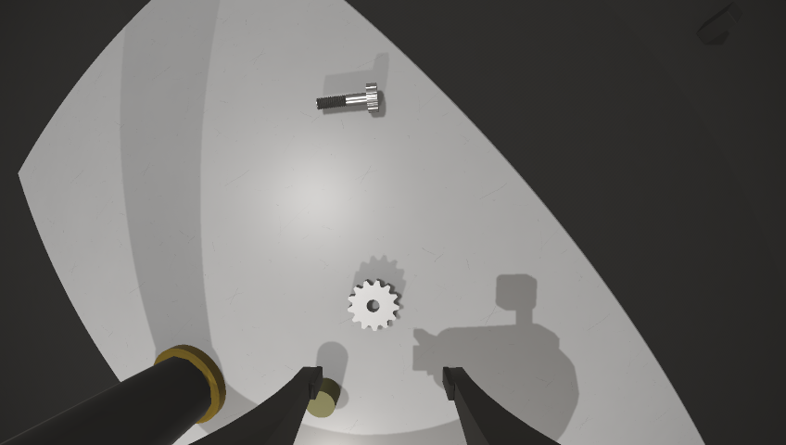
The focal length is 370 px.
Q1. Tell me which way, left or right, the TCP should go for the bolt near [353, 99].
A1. left

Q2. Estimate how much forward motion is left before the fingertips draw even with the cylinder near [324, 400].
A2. 0.160 m

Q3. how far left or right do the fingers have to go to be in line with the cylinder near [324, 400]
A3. 0.057 m to the left

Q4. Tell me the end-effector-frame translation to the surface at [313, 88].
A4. 0.075 m to the left / 0.201 m up / 0.208 m forward

